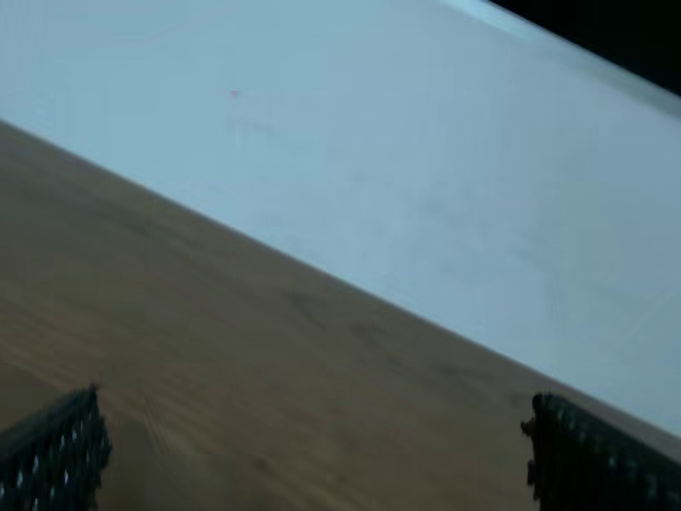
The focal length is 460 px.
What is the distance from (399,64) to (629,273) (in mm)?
397

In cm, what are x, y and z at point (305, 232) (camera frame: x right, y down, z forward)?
(-4.6, -3.1, 61.3)

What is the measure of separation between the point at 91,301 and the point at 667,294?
0.68m

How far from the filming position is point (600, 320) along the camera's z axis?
629 mm

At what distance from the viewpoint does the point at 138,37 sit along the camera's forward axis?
53.7 cm

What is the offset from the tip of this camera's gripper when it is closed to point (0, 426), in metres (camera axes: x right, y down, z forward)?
(-0.195, 0.066, 0.166)

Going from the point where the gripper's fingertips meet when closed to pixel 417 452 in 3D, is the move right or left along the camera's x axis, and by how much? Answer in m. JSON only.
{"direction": "right", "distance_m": 0.071}

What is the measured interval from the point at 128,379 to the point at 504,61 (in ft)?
1.62

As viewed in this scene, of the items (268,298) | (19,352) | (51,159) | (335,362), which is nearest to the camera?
(19,352)

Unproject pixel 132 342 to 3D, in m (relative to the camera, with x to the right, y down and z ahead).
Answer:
(-0.167, 0.070, 0.365)

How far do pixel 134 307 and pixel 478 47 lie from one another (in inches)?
17.80

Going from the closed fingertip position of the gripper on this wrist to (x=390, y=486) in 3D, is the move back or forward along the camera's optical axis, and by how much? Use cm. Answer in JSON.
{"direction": "forward", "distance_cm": 26.3}

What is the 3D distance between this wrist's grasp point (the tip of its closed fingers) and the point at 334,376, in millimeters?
360

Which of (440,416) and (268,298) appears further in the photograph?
(268,298)

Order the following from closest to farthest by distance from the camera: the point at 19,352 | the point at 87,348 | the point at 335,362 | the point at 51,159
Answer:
the point at 19,352 < the point at 87,348 < the point at 335,362 < the point at 51,159

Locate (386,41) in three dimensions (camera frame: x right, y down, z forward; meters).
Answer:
(0.052, -0.242, 0.522)

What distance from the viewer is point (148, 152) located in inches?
23.07

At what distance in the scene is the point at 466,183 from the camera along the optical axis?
573 millimetres

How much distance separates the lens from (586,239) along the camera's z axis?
23.15 inches

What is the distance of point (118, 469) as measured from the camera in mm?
272

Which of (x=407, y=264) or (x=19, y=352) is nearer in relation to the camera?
(x=19, y=352)

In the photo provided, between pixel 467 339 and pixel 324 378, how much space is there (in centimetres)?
29.2

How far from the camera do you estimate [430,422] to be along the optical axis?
45.4 cm

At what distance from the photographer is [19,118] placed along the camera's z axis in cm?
58.0

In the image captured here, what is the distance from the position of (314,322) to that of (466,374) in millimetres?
204

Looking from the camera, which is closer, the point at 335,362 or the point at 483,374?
the point at 335,362

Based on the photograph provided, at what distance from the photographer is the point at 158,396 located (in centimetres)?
33.2
